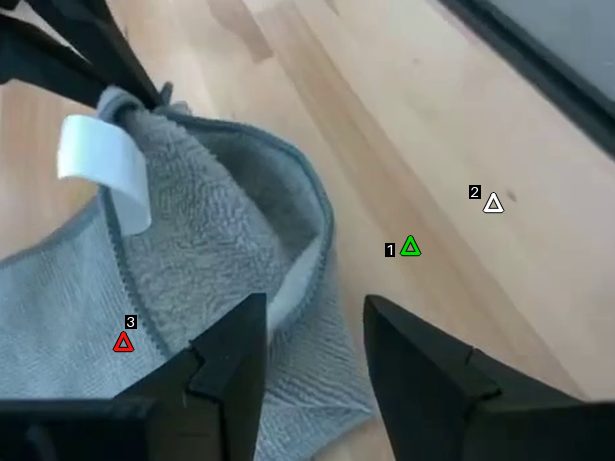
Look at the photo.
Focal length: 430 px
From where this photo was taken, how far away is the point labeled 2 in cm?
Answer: Around 17.8 centimetres.
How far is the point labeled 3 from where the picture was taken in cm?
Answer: It's about 17.0 centimetres away.
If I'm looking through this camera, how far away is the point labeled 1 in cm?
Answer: Close to 17.4 centimetres.
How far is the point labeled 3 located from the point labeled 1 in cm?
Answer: roughly 12.2 centimetres
